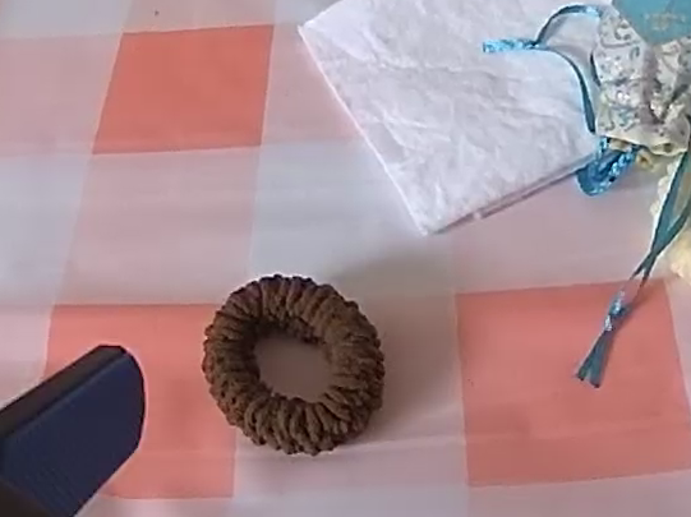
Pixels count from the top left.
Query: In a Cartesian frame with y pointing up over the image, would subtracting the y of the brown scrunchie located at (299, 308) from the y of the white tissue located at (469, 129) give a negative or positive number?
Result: positive
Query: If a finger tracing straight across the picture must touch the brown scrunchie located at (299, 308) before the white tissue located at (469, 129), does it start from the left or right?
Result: left
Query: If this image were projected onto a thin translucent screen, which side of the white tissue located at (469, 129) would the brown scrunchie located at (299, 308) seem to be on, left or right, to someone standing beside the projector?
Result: left
